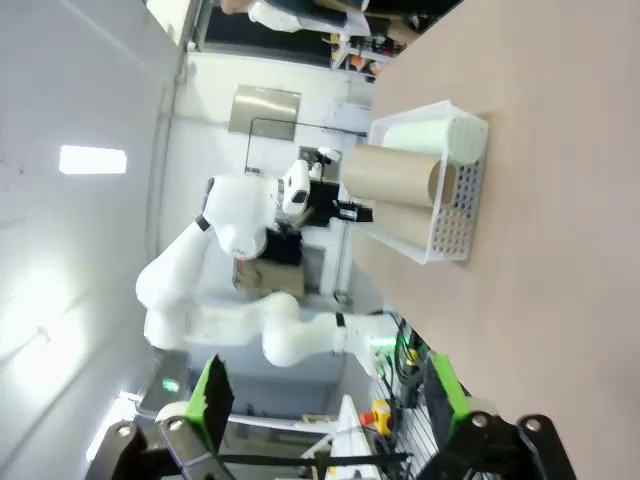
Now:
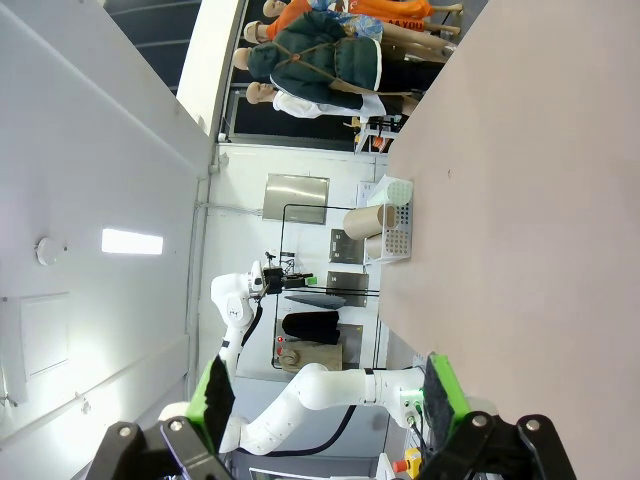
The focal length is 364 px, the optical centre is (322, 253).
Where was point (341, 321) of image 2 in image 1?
[303, 241]
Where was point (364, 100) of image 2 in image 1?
[348, 18]
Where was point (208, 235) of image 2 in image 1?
[171, 148]
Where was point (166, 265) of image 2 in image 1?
[127, 181]
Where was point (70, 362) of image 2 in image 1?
[28, 294]
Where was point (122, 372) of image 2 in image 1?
[82, 302]
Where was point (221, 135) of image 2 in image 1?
[191, 44]
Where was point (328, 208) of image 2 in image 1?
[298, 124]
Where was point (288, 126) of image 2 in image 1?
[262, 37]
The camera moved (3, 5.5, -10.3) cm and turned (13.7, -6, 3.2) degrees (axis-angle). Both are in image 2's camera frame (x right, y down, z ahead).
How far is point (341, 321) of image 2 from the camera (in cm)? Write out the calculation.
Same point in image 1: (303, 241)
Lens distortion: small
Without the rotation = (303, 241) rotated by (-13.7, 6, -3.2) degrees = (343, 329)
Parallax in y = 329 - 321 = 8 px, too small to triangulate
Depth ≈ 421.6 cm
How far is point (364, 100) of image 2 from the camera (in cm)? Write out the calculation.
Same point in image 1: (348, 18)
Lens distortion: too large to triangulate
Depth ≈ 220.0 cm
